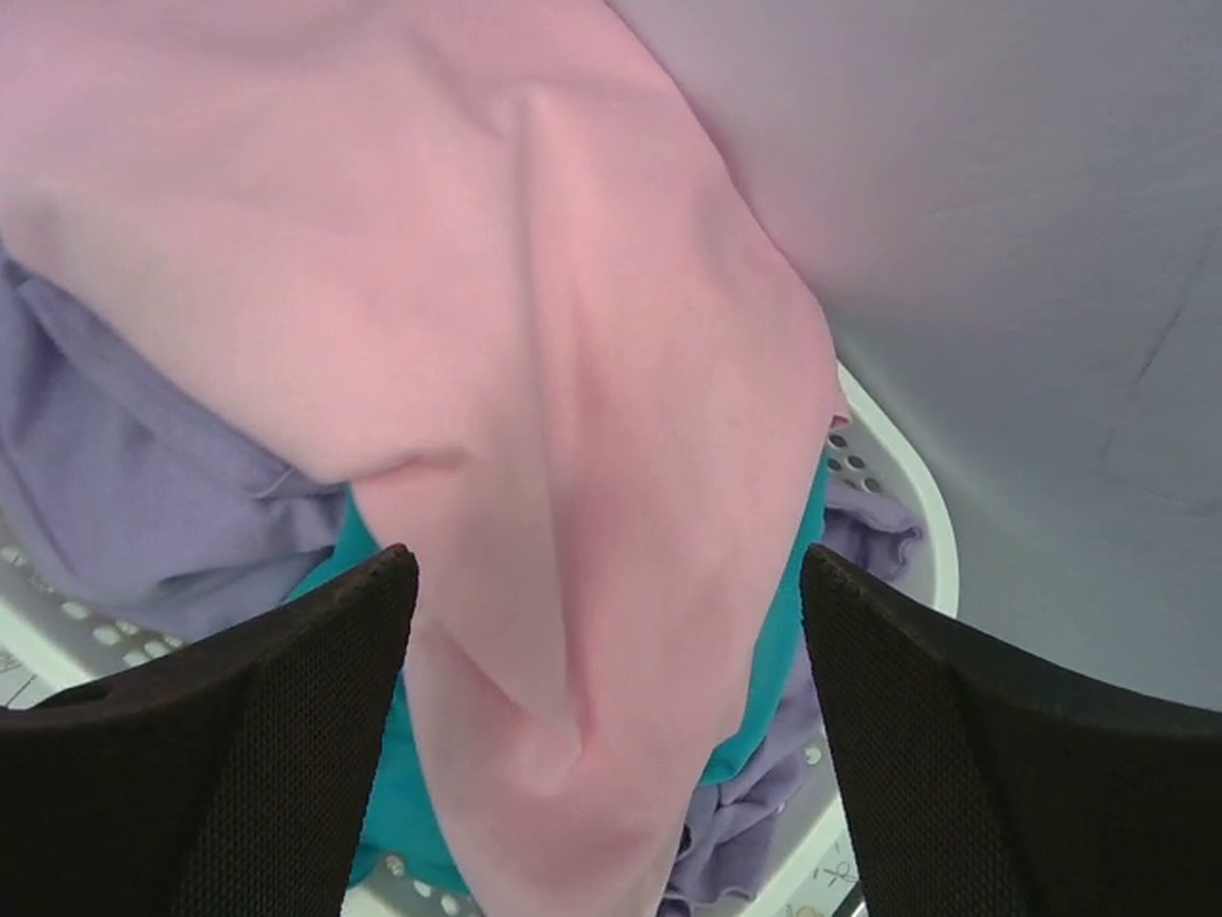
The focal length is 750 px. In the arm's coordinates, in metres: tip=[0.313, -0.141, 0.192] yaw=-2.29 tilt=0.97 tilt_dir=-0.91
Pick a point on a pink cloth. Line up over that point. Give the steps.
Pink cloth: pixel (440, 243)
Where the gripper would land: (563, 555)
Gap right in the picture ≈ -0.032 m
Gap up in the picture ≈ 0.072 m
Picture right, in the arm's axes = (cos(yaw), sin(yaw)) = (cos(-2.29), sin(-2.29)) = (-0.659, -0.752)
Picture up, in the arm's axes = (-sin(yaw), cos(yaw)) = (0.752, -0.659)
Move = gap right × picture right + gap up × picture up = -0.032 × (-0.659, -0.752) + 0.072 × (0.752, -0.659) = (0.075, -0.023) m
Goal = tip + move = (0.313, -0.141) + (0.075, -0.023) = (0.388, -0.164) m
Distance to move = √(0.075² + (-0.023)²) = 0.078 m
Lined up before moving (within 0.02 m)? 0.078 ≥ 0.02, so no
